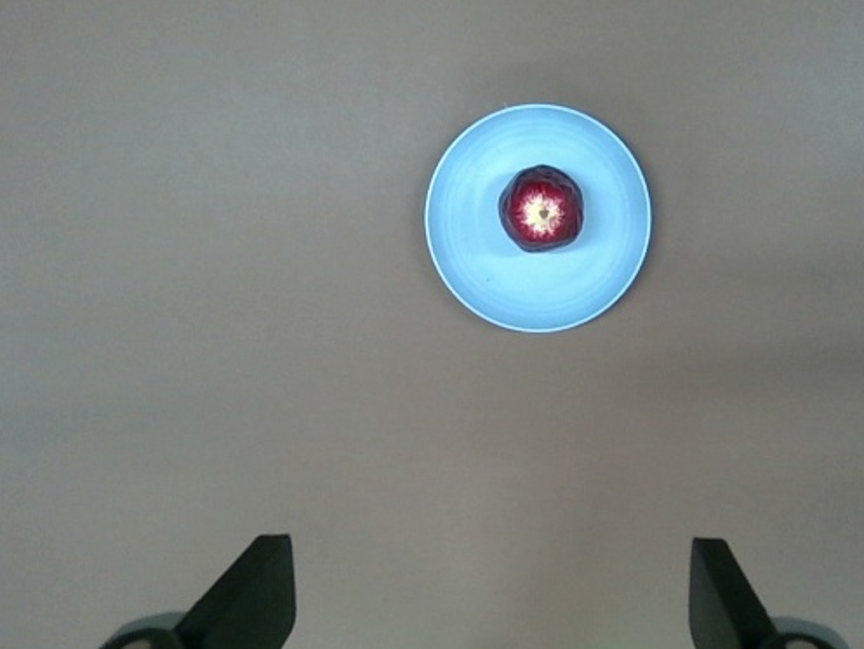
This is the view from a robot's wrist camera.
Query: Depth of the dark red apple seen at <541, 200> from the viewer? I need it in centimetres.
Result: approximately 52.7 centimetres
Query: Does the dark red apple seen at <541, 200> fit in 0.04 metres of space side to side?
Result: no
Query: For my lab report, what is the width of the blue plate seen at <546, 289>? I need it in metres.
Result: approximately 0.199 metres
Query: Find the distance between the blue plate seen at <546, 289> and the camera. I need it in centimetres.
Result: approximately 62.5 centimetres
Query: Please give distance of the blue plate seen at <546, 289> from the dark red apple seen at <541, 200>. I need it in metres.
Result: approximately 0.117 metres
